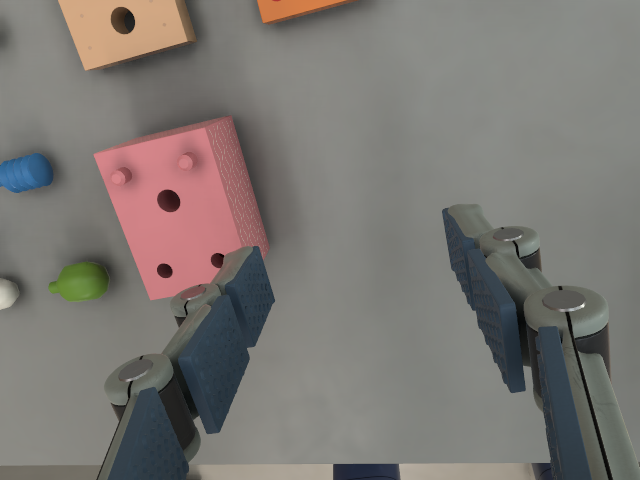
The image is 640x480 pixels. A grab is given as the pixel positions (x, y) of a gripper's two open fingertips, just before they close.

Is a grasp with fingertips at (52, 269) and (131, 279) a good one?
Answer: Yes

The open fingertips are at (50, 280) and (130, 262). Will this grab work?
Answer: Yes

